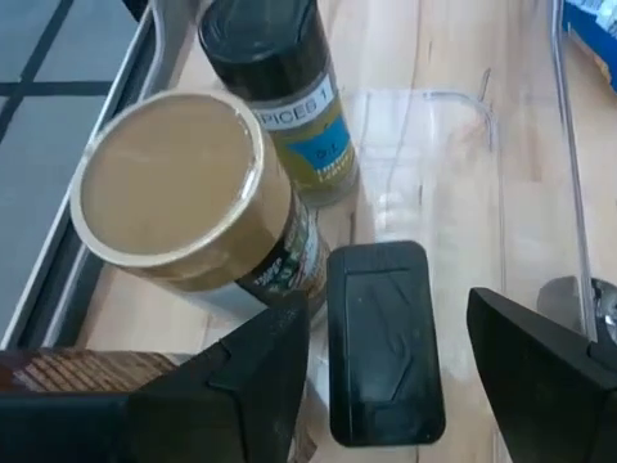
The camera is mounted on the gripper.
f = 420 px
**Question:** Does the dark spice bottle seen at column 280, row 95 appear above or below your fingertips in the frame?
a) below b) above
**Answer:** b)

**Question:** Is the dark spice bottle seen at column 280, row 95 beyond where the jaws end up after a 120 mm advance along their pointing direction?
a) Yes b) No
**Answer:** b)

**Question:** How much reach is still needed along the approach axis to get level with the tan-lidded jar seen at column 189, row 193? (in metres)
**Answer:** 0.012 m

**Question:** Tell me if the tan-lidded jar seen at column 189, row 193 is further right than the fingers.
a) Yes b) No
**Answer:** b)

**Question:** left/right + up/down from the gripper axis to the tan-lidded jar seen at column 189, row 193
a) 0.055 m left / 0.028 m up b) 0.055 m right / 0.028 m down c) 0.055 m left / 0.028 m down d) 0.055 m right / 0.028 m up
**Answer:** a)

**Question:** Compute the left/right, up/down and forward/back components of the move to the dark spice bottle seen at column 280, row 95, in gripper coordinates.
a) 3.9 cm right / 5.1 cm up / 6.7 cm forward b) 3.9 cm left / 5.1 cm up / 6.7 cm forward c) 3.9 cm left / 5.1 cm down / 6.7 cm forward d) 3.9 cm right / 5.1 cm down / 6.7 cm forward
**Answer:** b)

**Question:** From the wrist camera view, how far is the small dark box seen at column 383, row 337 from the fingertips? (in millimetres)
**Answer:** 12 mm

